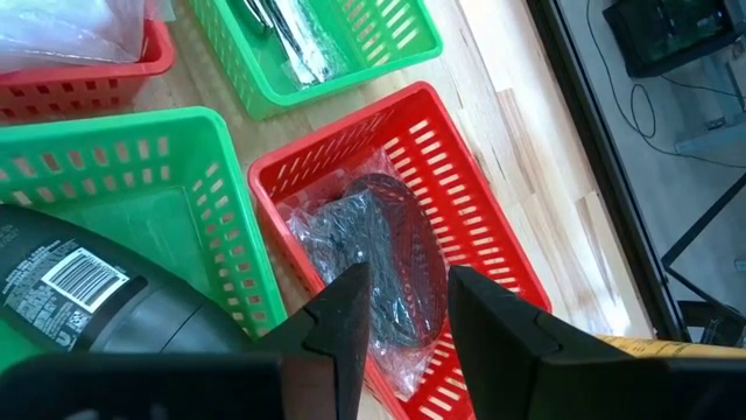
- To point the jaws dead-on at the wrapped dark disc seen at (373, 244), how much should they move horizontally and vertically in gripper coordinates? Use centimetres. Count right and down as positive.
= -1.0, 2.3
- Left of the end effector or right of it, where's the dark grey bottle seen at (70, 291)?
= left
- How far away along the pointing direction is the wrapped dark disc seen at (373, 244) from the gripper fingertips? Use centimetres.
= 7.1
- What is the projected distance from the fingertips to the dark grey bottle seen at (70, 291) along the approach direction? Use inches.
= 0.6
